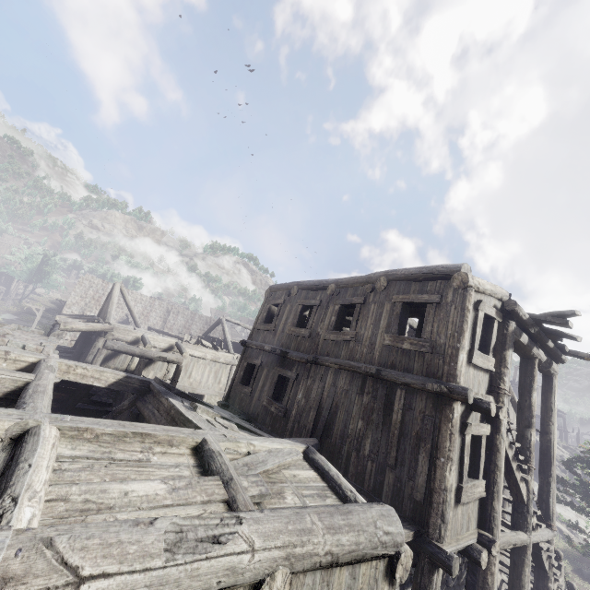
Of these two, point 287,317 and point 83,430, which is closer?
point 83,430

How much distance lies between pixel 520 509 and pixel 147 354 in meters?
18.3

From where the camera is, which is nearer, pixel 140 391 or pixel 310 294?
pixel 140 391

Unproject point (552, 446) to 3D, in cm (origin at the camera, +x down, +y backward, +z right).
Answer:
(494, -960, 839)

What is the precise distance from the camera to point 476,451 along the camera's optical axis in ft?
22.5

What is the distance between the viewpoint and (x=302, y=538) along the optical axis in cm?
307

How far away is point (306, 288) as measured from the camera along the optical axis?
11.8 meters

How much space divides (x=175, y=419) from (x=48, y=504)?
132 inches

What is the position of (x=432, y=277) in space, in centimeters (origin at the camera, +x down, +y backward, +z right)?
(-46, -755, 353)

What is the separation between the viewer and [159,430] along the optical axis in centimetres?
439

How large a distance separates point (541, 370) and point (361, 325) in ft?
20.7

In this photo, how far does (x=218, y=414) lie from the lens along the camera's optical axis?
21.7 ft

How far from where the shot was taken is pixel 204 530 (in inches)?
107

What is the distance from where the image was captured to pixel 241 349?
32562mm

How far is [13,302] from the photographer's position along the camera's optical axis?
54219mm

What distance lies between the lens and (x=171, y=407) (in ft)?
21.2

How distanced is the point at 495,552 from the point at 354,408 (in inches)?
155

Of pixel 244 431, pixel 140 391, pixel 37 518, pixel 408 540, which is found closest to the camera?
pixel 37 518

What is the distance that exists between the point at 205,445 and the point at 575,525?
2191 cm

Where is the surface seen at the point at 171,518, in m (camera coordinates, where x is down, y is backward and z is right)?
(2.00, -2.63, -1.10)

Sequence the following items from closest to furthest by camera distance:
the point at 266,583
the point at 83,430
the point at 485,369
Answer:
the point at 266,583 < the point at 83,430 < the point at 485,369

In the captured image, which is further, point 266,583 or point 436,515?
point 436,515

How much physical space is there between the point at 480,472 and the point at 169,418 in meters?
7.05
